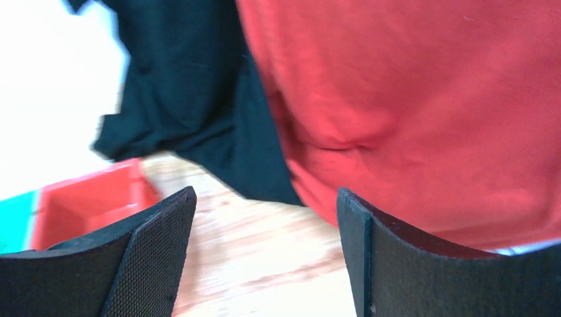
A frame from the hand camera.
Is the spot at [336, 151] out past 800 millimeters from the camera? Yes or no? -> no
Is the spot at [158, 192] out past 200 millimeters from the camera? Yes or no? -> yes
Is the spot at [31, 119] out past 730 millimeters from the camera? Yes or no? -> no
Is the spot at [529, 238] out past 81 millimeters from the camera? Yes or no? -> yes
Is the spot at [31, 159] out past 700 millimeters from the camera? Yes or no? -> no
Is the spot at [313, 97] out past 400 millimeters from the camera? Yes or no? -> no
